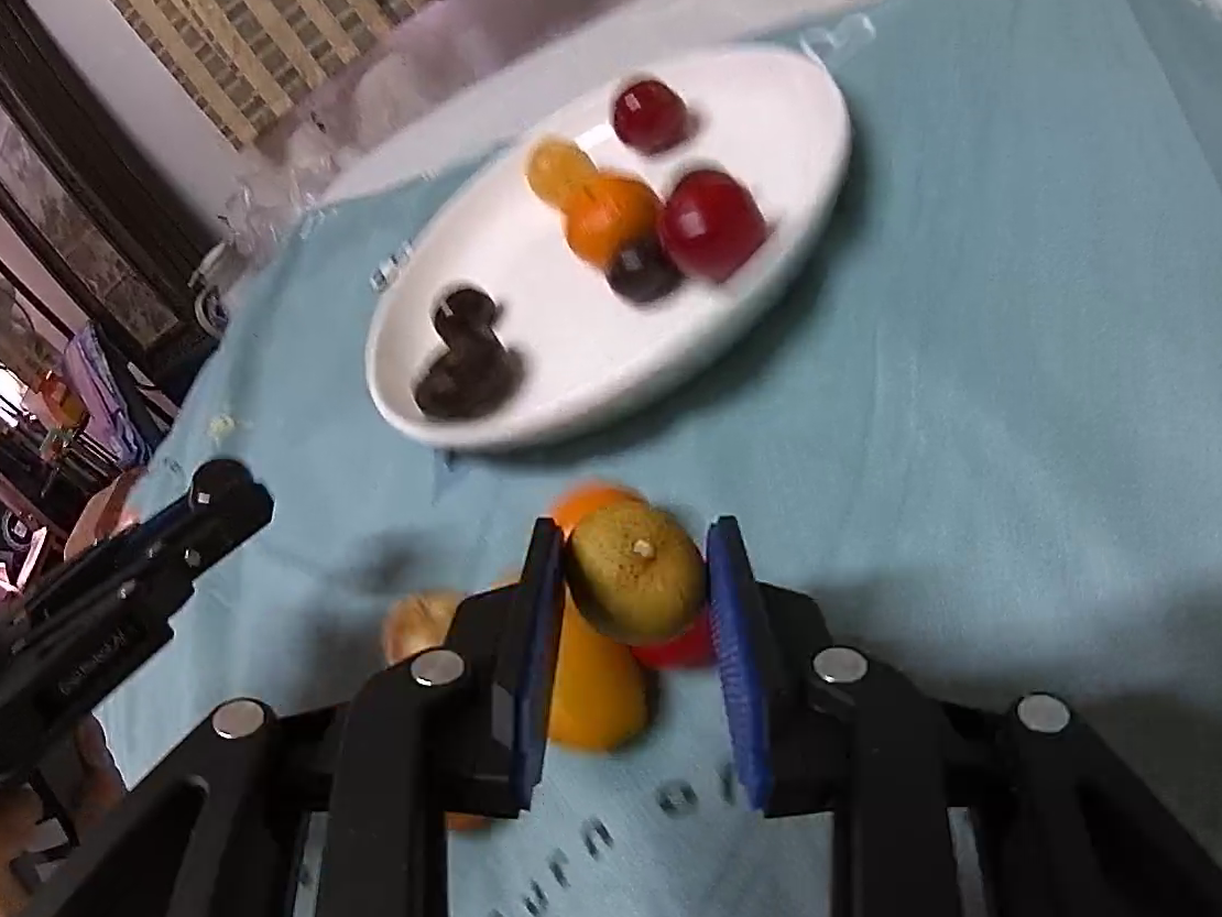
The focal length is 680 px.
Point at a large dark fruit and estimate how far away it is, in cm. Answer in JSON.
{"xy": [640, 272], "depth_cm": 26.2}
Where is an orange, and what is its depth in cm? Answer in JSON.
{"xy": [609, 207], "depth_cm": 28.6}
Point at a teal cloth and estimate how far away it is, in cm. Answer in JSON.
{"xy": [1142, 302], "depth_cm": 14.3}
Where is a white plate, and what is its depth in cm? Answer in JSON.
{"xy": [774, 123], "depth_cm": 30.3}
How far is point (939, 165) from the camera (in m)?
0.22
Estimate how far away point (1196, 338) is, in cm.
12.6
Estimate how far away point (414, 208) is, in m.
0.51
